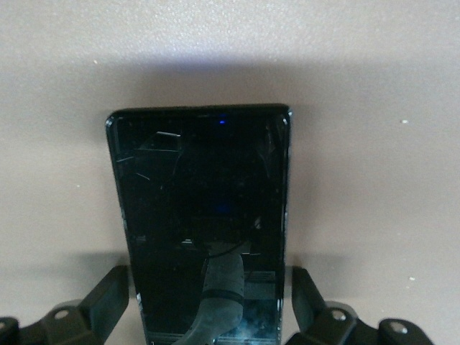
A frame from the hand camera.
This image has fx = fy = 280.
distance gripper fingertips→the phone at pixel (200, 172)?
The phone at pixel (200, 172) is 0.080 meters away.
